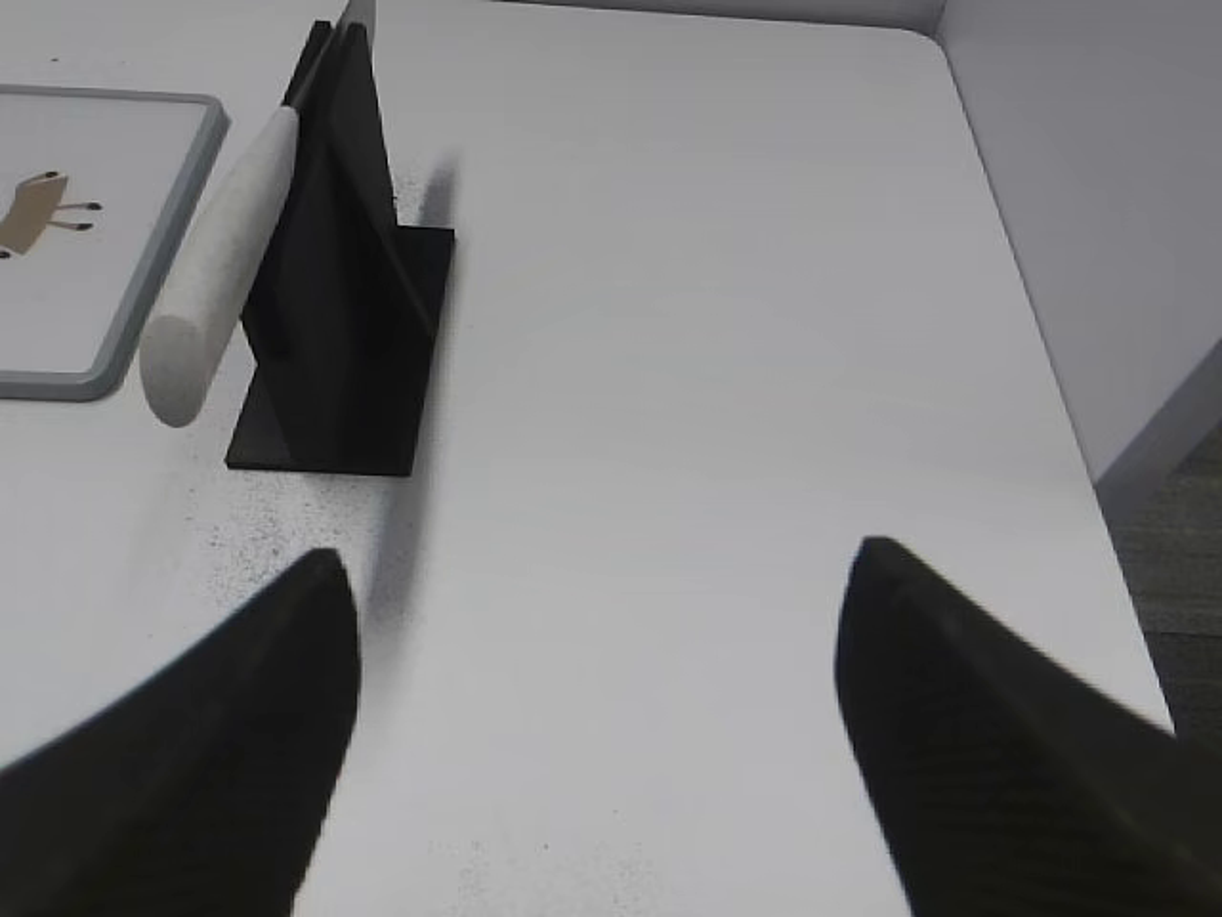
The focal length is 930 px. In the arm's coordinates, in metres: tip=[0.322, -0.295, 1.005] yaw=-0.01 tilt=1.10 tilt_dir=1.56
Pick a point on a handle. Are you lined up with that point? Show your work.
Handle: pixel (201, 300)
Going straight down, the gripper lands: below the image
Error right in the image ≈ -0.110 m
Error up in the image ≈ 0.139 m
Image right, in the arm's axes = (cos(yaw), sin(yaw)) = (cos(-0.01), sin(-0.01)) = (1.000, -0.010)
Image up, in the arm's axes = (-sin(yaw), cos(yaw)) = (0.010, 1.000)
Move = error right × image right + error up × image up = -0.110 × (1.000, -0.010) + 0.139 × (0.010, 1.000) = (-0.109, 0.140) m
New position = tip + move = (0.322, -0.295) + (-0.109, 0.140) = (0.213, -0.155) m
Length of the move = √((-0.109)² + 0.140²) = 0.177 m
Lined up (within 0.02 m)? 0.177 ≥ 0.02, so no
